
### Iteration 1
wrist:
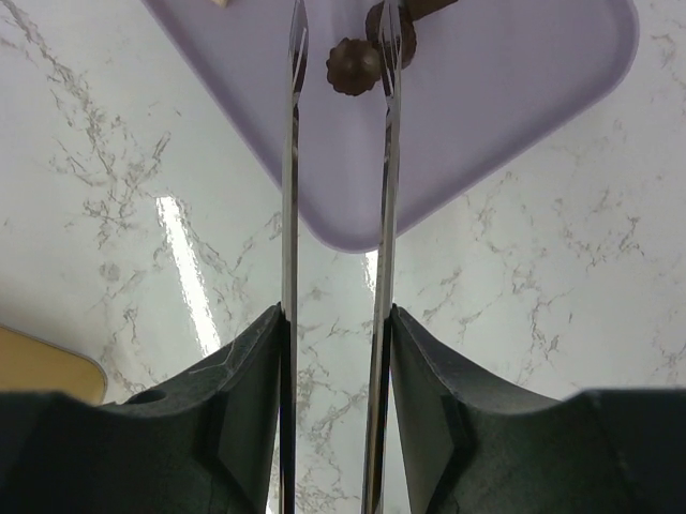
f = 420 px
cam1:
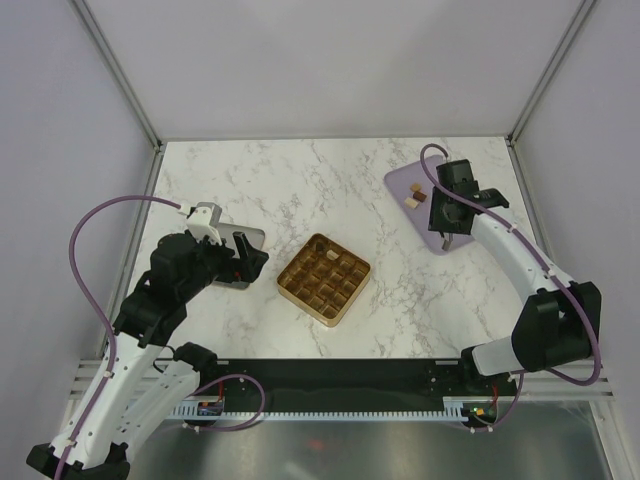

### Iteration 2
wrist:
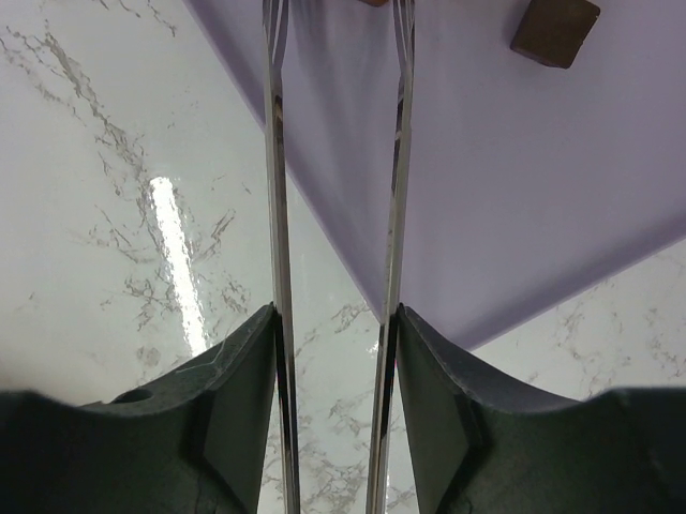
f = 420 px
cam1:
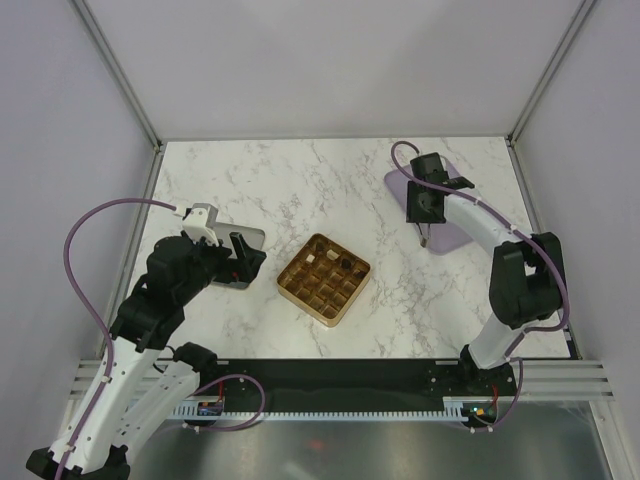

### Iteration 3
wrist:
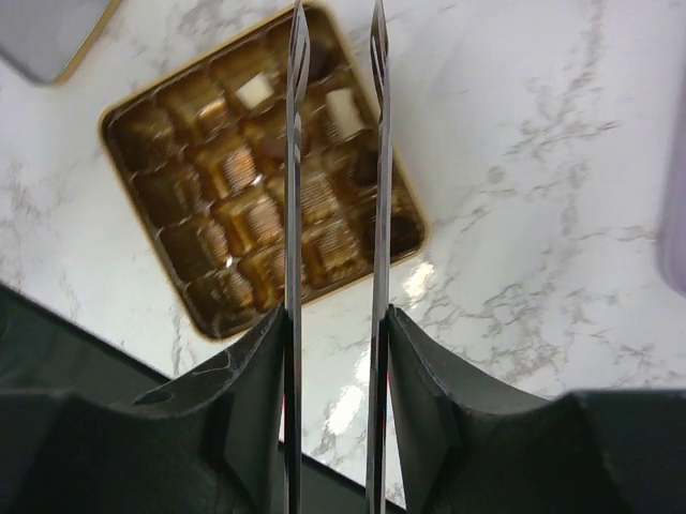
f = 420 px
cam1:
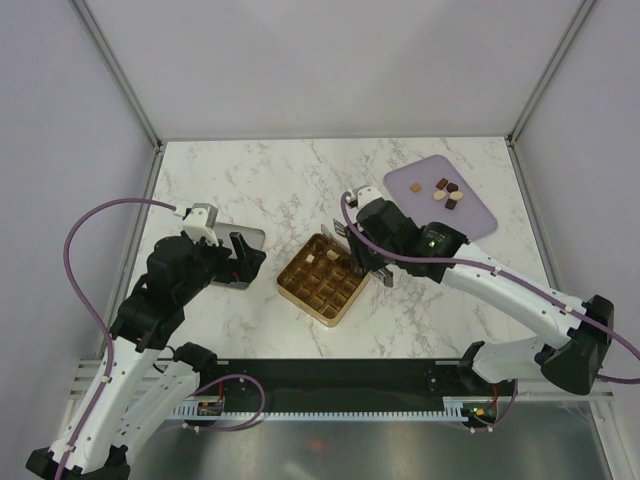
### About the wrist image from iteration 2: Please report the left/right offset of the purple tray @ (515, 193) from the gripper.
0.092 m to the right

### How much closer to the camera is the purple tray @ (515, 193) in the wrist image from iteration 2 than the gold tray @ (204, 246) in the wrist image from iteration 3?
0.107 m

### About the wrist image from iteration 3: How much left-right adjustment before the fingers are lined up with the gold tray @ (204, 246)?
0.102 m to the left

